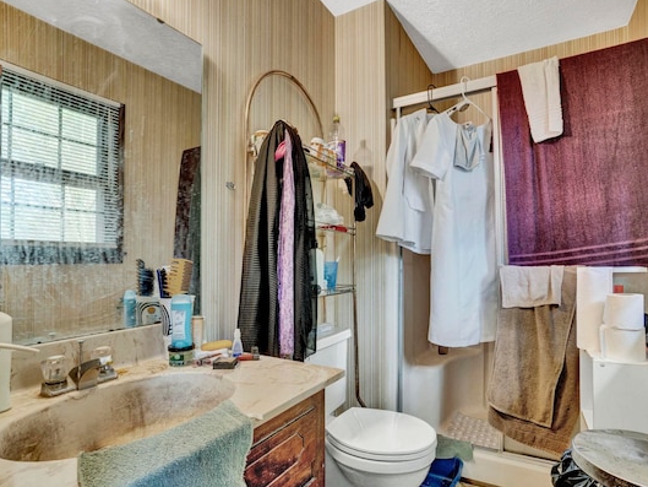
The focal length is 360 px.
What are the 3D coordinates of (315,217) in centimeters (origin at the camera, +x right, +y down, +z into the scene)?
(-3, -11, 157)

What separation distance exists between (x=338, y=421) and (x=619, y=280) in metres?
1.46

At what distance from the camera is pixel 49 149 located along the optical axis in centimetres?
94

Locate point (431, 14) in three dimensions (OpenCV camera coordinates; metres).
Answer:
(0.64, -1.34, 2.07)

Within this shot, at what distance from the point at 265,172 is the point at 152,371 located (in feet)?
2.41

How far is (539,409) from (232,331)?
4.70ft

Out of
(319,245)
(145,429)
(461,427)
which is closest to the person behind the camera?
(145,429)

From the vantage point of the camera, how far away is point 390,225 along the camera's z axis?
5.89ft

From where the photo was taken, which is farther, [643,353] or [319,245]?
[319,245]

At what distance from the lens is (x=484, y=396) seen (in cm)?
233

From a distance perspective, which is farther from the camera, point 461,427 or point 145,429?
point 461,427

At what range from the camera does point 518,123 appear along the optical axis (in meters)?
1.75

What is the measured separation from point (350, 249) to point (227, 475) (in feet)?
4.90

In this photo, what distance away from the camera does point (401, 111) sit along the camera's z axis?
209cm

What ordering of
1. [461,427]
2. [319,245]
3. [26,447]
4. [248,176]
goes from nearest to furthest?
[26,447] → [248,176] → [319,245] → [461,427]

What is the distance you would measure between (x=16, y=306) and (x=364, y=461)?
111 centimetres

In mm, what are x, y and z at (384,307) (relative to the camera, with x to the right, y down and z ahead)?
(343, 359, 1989)

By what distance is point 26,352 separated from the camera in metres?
0.88

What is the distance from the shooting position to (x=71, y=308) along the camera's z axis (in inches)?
38.0

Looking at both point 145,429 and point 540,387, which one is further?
point 540,387

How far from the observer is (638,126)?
1.48 meters

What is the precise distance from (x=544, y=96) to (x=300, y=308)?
1.53 m

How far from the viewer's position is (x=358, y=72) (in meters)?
2.10
